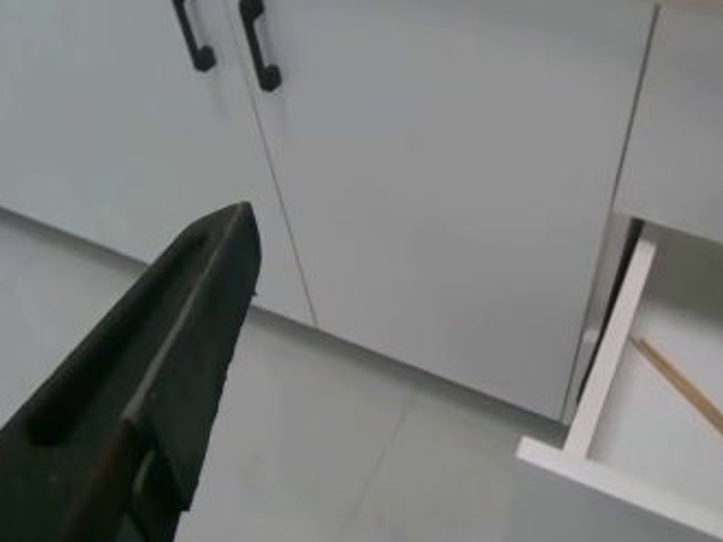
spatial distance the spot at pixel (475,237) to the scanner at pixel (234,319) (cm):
Not in the image.
